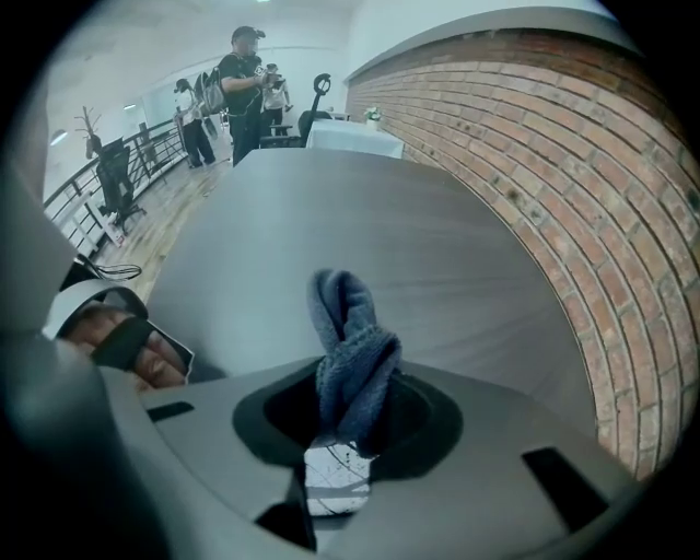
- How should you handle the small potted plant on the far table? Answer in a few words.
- Hold the pot and keep it upright
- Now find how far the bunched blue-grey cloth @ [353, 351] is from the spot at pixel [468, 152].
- 32 inches
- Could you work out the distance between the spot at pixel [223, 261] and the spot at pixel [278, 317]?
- 4 inches
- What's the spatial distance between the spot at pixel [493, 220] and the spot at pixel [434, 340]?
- 18 inches
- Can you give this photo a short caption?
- Gripper at work in an office
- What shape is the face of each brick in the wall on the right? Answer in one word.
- Rectangular
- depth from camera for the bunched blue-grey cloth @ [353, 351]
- 3 inches
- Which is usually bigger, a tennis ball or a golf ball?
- A tennis ball is usually bigger than a golf ball.
